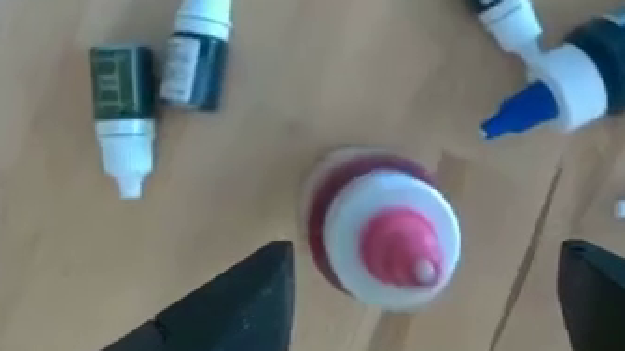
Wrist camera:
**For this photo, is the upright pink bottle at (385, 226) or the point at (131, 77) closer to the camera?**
The upright pink bottle at (385, 226).

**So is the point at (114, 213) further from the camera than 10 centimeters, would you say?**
Yep.

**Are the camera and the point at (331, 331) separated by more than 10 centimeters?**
Yep.

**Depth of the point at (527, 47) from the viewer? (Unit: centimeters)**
20.0 centimeters.

